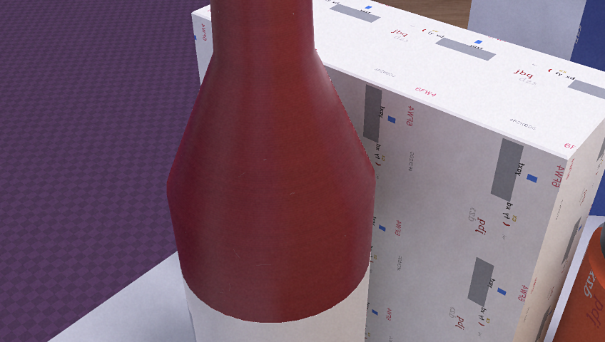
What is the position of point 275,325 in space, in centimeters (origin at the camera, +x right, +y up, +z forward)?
(-1.0, -5.5, 22.3)

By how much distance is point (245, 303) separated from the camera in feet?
0.713

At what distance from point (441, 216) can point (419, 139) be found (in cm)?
3.4

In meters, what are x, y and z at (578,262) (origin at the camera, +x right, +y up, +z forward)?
(0.196, -0.065, 0.447)

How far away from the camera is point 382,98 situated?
0.778ft

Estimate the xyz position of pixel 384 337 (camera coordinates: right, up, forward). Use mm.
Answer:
(41, -83, 313)

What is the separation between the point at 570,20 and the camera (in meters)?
0.635

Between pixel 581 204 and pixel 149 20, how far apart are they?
296.3cm

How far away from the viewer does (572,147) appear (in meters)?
0.201

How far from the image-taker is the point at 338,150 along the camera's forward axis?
203 millimetres

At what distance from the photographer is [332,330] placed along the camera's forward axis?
0.236 metres

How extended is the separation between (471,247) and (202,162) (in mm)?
111

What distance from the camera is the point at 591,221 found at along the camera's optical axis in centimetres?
48.1

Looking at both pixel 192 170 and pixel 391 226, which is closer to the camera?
pixel 192 170

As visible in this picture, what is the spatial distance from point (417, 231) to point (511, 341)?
0.058 metres

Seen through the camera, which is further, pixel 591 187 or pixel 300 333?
pixel 591 187

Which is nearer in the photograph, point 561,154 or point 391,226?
point 561,154

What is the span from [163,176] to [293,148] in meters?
1.901

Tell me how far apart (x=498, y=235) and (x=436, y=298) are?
5.4cm

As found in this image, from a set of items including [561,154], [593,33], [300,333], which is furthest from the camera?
[593,33]

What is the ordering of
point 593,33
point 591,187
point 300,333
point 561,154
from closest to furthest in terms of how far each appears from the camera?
point 561,154 < point 300,333 < point 591,187 < point 593,33

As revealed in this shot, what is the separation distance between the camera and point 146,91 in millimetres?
2469

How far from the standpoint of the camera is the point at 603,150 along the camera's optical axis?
24.0cm
